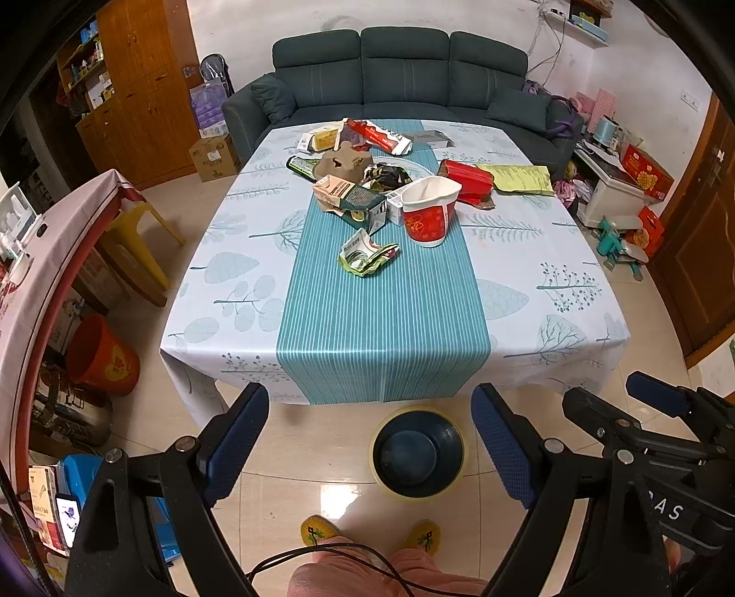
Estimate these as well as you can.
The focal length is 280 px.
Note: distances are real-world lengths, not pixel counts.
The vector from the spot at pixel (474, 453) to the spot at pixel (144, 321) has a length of 157.4 cm.
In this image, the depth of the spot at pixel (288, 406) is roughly 90.1 cm.
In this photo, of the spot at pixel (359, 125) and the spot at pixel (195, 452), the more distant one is the spot at pixel (359, 125).
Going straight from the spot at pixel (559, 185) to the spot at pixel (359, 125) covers 148.4 cm.
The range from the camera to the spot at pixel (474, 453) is 78.8 cm.
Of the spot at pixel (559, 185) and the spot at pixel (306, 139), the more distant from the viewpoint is the spot at pixel (559, 185).
